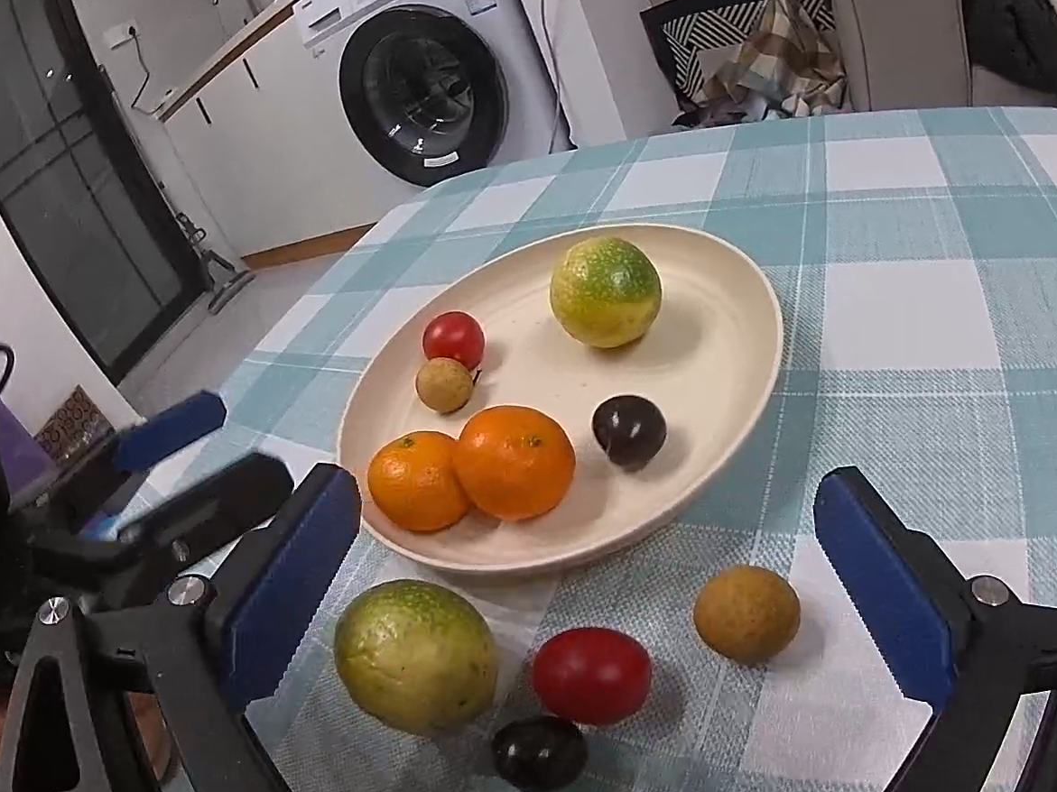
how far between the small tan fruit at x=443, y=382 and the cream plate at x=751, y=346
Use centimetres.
Approximately 13.3 centimetres.
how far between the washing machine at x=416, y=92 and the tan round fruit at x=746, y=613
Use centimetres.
Approximately 158.1 centimetres.
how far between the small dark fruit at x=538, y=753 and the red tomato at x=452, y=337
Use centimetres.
Approximately 19.2 centimetres.
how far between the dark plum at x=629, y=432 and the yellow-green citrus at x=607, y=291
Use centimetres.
Approximately 6.2 centimetres.
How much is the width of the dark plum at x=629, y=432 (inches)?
Approximately 0.9 inches.
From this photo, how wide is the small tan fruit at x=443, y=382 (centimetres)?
Approximately 2.7 centimetres.
